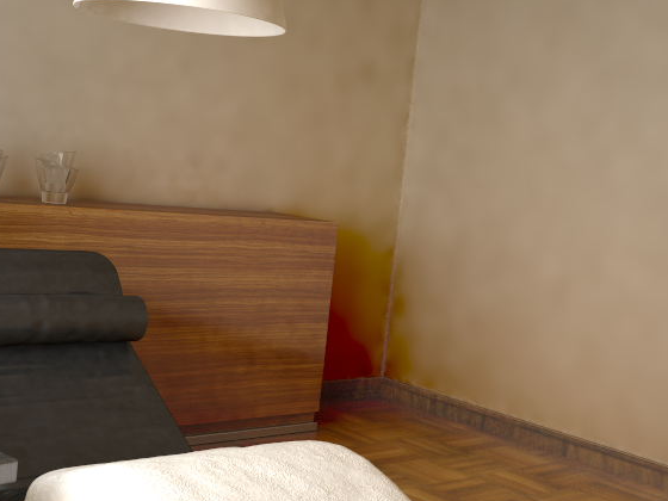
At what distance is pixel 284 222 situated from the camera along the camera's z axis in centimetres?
429

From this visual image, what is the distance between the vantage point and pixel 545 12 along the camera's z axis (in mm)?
4652

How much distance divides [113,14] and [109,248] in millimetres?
1532

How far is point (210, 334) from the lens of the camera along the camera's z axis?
162 inches

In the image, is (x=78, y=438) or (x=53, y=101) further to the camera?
(x=53, y=101)

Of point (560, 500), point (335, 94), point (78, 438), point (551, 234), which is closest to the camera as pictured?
point (78, 438)

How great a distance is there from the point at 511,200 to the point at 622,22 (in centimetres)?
94

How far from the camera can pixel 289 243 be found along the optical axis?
4.32 metres

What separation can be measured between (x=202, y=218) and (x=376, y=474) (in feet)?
6.36

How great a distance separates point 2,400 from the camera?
269cm

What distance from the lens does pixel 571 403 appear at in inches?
177

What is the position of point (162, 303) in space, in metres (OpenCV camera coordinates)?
(-0.64, 0.20, 3.96)

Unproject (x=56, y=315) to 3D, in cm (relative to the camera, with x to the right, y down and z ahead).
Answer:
(-74, 17, 285)

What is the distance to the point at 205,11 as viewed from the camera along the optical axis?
96.4 inches

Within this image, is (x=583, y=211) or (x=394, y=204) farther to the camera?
(x=394, y=204)

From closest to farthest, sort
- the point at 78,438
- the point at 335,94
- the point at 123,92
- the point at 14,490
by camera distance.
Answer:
the point at 14,490
the point at 78,438
the point at 123,92
the point at 335,94

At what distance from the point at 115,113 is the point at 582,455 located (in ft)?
7.86

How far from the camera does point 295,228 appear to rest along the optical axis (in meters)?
4.32

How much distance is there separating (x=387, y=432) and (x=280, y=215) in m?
1.06

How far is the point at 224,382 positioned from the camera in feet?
13.8

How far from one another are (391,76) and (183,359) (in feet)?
6.22

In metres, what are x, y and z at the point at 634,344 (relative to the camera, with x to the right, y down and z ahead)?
(1.23, 0.38, 4.28)

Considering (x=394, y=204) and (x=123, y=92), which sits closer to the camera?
(x=123, y=92)
